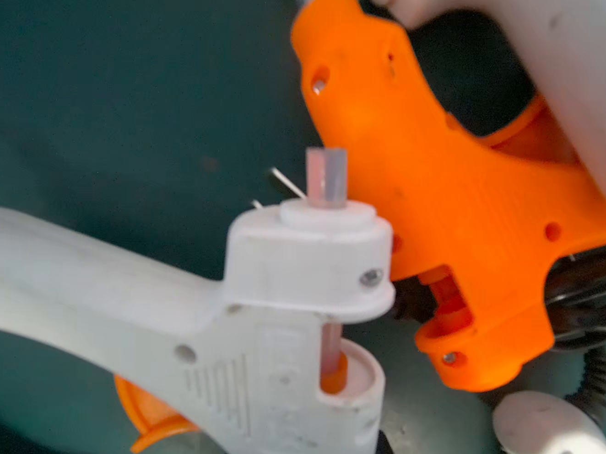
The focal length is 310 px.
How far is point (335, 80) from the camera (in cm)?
7.0
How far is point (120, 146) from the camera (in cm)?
9.2
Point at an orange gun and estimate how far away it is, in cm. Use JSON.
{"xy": [489, 210], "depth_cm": 6.9}
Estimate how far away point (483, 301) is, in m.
0.071
